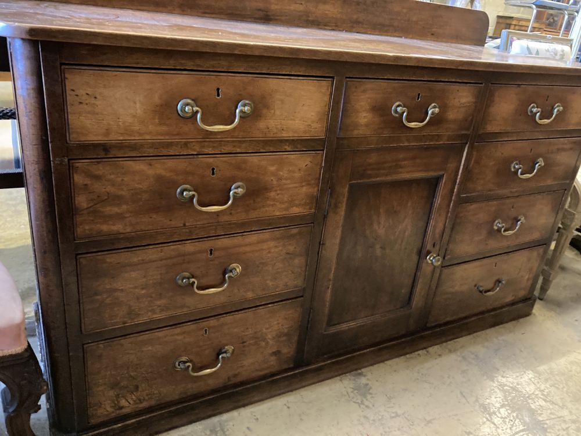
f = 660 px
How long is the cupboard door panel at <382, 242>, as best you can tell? 0.532 m
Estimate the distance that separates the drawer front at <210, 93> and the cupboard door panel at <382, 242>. 0.611 m
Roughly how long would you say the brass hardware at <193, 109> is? 0.133 m
